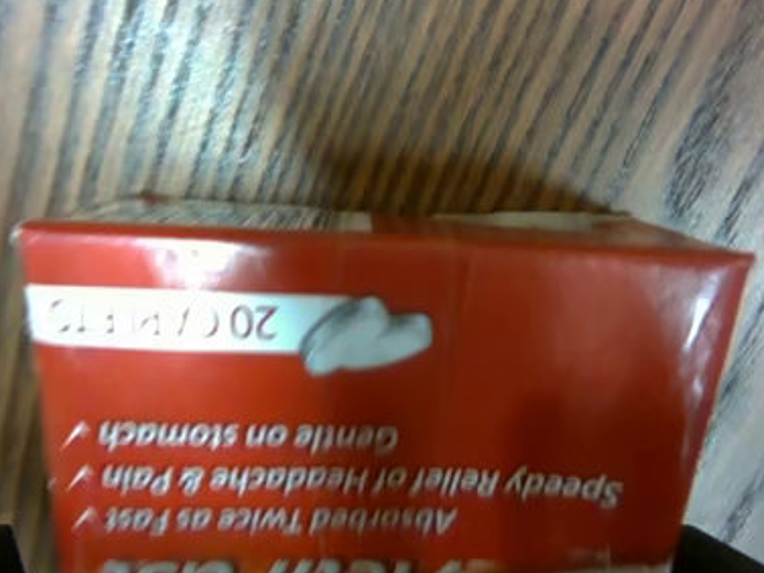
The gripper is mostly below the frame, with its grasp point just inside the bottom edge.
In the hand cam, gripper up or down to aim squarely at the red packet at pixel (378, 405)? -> up
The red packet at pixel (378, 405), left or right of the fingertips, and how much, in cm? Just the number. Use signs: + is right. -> 0.6
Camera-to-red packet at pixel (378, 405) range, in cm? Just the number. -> 6.6
